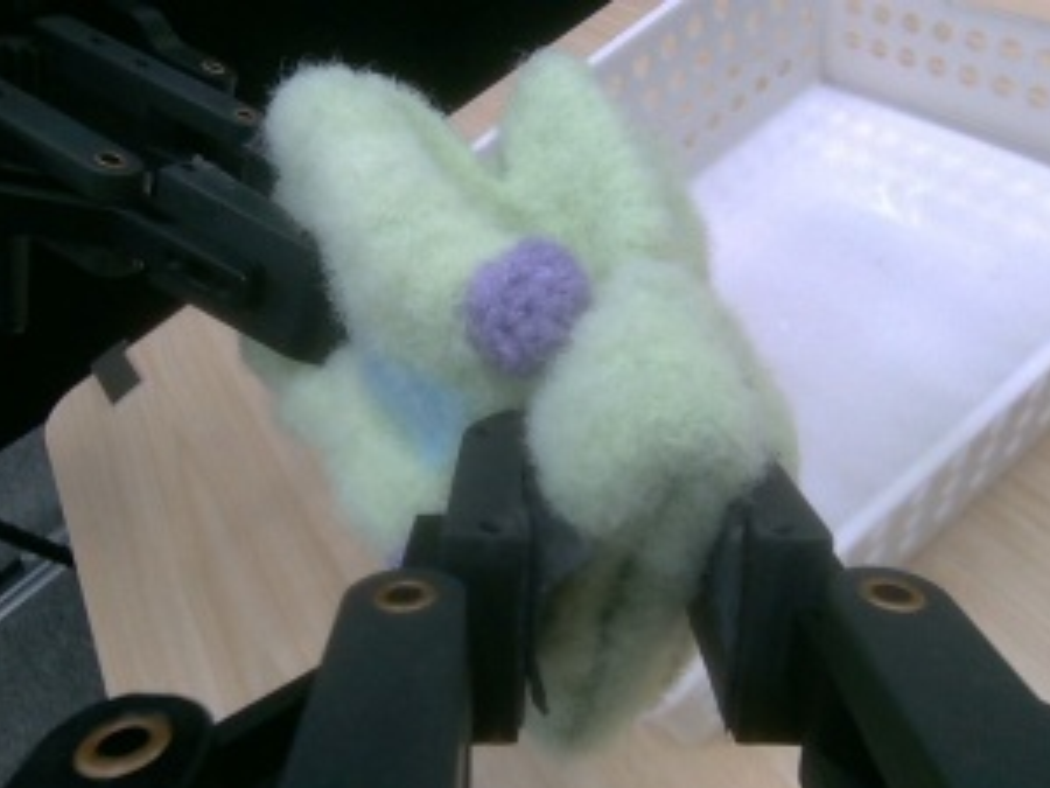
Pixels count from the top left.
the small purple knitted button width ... 1.5cm.
